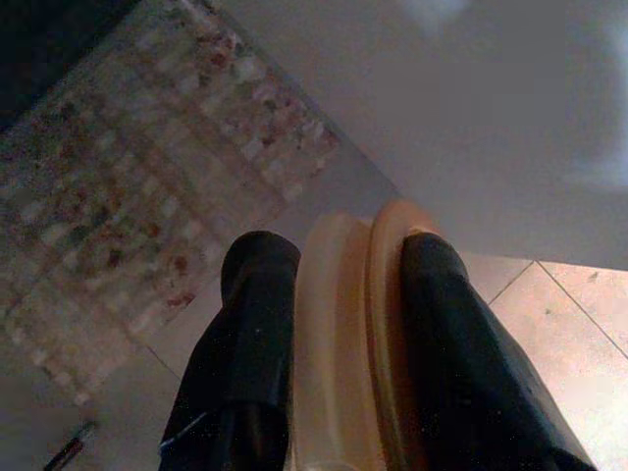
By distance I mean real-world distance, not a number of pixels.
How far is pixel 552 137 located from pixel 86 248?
27.99 inches

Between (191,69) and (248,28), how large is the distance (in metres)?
0.126

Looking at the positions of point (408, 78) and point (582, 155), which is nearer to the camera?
point (582, 155)

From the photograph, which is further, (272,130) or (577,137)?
(272,130)

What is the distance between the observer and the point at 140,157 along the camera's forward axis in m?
0.686

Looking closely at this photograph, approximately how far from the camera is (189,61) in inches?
26.94

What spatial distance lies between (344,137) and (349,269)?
0.638 metres

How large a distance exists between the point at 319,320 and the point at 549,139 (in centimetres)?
25.8

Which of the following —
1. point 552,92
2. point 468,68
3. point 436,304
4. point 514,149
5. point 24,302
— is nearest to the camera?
point 436,304

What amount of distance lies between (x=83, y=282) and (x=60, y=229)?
10.1 cm

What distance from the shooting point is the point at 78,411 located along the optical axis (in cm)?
69.6

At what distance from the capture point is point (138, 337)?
698 millimetres

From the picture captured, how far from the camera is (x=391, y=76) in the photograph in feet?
1.210

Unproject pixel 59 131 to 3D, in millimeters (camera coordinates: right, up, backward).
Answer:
(-452, 183, -681)

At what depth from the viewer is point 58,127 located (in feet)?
2.232

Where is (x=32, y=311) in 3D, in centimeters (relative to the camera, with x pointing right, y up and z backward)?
(-50.3, -13.1, -68.7)

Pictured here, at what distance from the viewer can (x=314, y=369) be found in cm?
6.2

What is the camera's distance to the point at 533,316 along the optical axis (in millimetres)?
718

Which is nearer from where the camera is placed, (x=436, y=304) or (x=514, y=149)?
(x=436, y=304)

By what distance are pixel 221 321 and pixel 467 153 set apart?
13.87 inches

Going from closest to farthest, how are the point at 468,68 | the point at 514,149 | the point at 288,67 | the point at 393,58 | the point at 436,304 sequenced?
the point at 436,304, the point at 468,68, the point at 514,149, the point at 393,58, the point at 288,67

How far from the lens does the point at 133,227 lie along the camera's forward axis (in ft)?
2.259

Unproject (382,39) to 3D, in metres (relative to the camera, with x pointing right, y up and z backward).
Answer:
(0.053, 0.166, -0.331)
